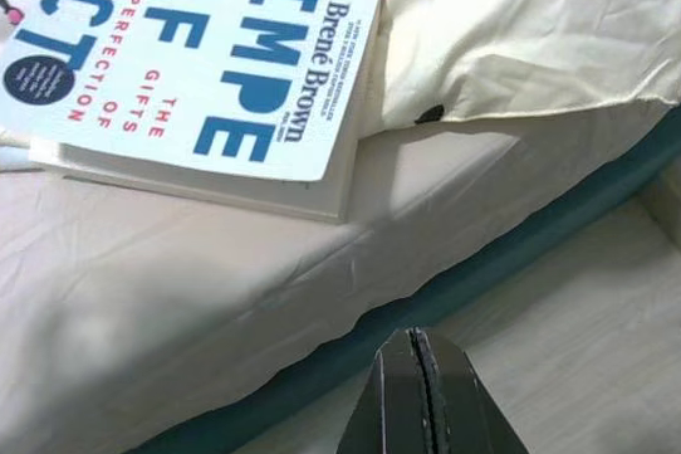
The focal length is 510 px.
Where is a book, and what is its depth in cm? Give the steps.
Position in the image: (212, 91)
Edge pixels: (6, 45), (361, 102)
Apparent size = √((361 - 6)² + (102 - 45)²) = 360 px
Actual size ≈ 21.7 cm
Distance = focal length · actual size / apparent size = 510 · 21.7 / 360 = 30.7 cm
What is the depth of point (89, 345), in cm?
32.4
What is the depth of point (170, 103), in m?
0.299
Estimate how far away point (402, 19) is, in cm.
31.5
